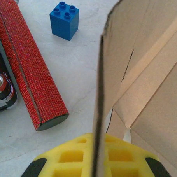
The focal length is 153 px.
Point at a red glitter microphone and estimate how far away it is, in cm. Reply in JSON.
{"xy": [30, 68], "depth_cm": 17.0}
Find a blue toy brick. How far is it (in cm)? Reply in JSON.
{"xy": [63, 19], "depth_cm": 21.1}
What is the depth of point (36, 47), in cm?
19.4
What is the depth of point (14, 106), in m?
0.19
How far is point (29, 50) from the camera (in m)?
0.18
